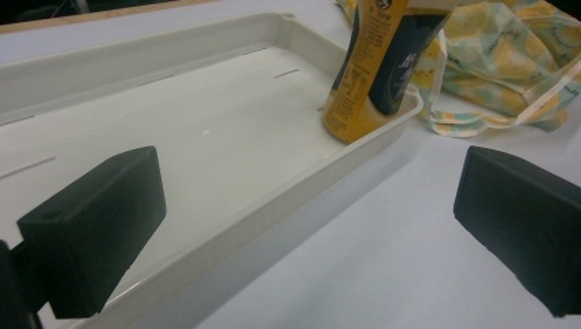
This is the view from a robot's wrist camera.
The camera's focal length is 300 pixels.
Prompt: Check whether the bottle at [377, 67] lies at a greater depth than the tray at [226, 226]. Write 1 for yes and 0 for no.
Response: 1

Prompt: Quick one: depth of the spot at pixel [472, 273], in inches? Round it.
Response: 8 inches

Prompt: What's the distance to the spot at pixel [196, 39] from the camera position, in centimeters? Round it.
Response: 29 centimeters

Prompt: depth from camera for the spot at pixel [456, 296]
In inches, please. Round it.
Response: 7 inches

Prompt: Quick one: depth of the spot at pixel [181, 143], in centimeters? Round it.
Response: 23 centimeters

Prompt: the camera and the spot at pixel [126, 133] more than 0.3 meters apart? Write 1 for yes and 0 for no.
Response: 0

